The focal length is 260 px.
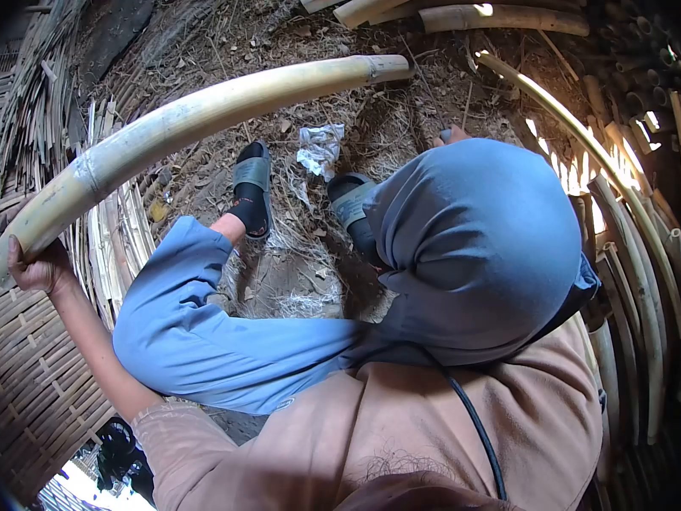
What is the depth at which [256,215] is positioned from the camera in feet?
2.18

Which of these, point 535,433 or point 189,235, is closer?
point 535,433

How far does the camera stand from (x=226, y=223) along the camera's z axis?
21.97 inches

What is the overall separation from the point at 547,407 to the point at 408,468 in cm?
11.7

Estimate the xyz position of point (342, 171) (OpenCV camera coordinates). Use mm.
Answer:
(5, -217, 652)

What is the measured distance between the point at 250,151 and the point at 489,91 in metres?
0.70

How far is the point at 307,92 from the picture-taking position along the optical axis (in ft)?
1.16

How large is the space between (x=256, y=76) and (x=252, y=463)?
1.547ft

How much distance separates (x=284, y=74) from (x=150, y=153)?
22.7 centimetres

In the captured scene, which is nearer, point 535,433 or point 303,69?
point 535,433

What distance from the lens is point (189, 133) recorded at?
0.803ft

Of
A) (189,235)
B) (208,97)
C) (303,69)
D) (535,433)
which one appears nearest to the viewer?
(535,433)

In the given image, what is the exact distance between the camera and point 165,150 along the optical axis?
0.23m

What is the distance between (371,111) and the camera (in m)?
0.59

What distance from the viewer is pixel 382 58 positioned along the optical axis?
0.45 metres

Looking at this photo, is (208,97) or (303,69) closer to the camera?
(208,97)

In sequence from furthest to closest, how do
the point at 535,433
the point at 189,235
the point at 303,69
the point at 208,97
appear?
the point at 189,235, the point at 303,69, the point at 208,97, the point at 535,433

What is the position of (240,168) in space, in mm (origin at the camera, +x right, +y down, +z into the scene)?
(-277, -243, 666)

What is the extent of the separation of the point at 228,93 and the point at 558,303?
0.39 m

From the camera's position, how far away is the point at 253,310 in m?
0.81

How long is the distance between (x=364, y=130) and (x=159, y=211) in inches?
31.98

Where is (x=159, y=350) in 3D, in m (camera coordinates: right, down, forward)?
(-0.242, 0.125, 0.272)

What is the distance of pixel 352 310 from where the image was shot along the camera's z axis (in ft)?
2.43
